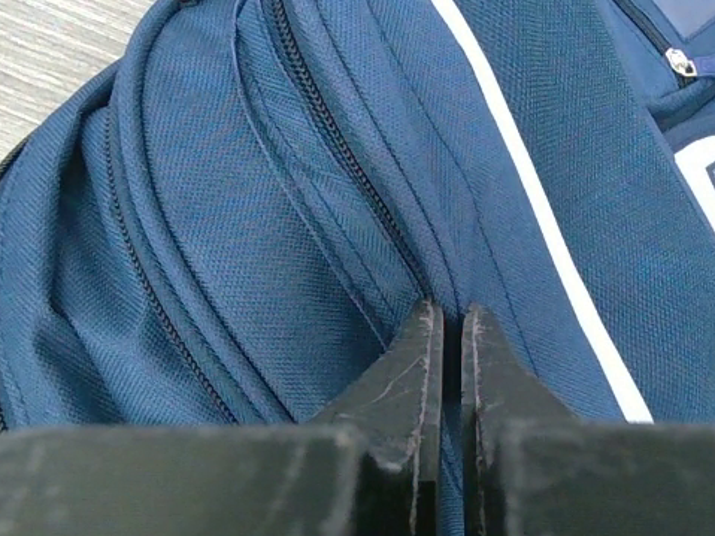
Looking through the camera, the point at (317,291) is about 14.7 cm away.
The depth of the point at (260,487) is 3.4 cm.
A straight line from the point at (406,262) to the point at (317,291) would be 2.1 cm long.
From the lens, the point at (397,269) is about 14.3 cm away.
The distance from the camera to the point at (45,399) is 14.8 cm.
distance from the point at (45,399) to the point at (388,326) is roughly 7.3 cm
